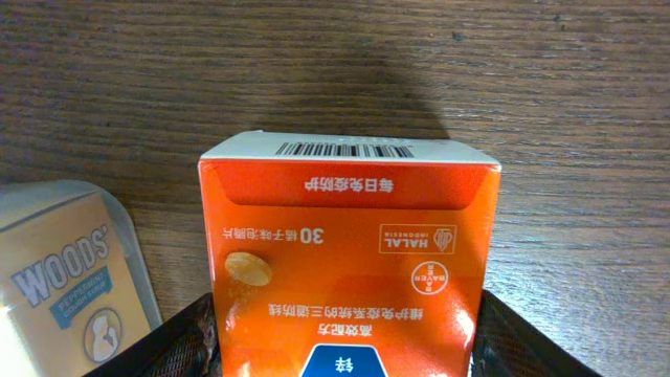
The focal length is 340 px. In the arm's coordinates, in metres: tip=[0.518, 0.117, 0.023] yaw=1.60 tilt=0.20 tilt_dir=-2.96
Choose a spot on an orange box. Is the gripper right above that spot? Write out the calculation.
Orange box: at (351, 241)
Where the gripper would land: (331, 312)
Offset right in the image ≈ 0.005 m
Offset up in the image ≈ 0.025 m
Image right, in the arm's axes = (cos(yaw), sin(yaw)) = (cos(1.60), sin(1.60)) = (-0.029, 1.000)
Image up, in the arm's axes = (-sin(yaw), cos(yaw)) = (-1.000, -0.029)
Move = offset right × image right + offset up × image up = 0.005 × (-0.029, 1.000) + 0.025 × (-1.000, -0.029) = (-0.025, 0.004) m
New position = tip + move = (0.518, 0.117) + (-0.025, 0.004) = (0.493, 0.121) m
Length of the move = √((-0.025)² + 0.004²) = 0.025 m
Lined up (within 0.02 m)? 0.025 ≥ 0.02, so no
